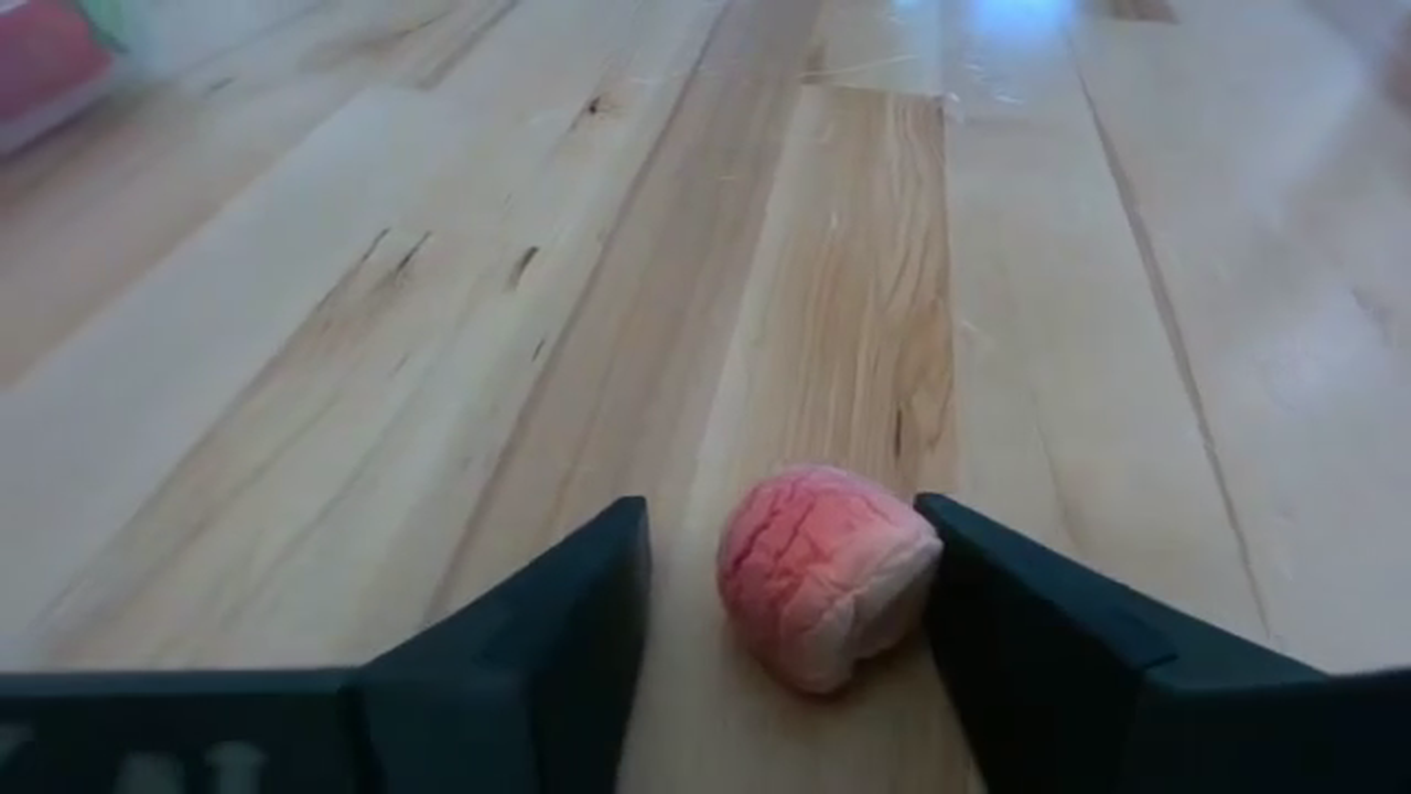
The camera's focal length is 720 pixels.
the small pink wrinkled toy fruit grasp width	27 mm
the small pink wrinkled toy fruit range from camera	86 mm
